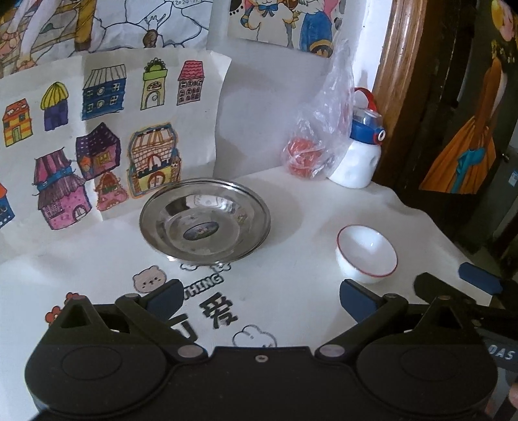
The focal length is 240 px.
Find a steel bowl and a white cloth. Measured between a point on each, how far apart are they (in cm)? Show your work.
Steel bowl: at (198, 221), depth ≈ 31.4 cm
White cloth: at (281, 290), depth ≈ 26.3 cm
Offset in the image plane ≈ 13.1 cm
Depth offset = 31.4 − 26.3 = 5.1 cm
Distance = √(offset in the image plane² + depth offset²) = √(13.1² + 5.1²) = 14.1 cm
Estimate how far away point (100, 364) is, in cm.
4.5
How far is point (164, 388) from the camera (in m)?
0.044
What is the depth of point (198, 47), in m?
0.242
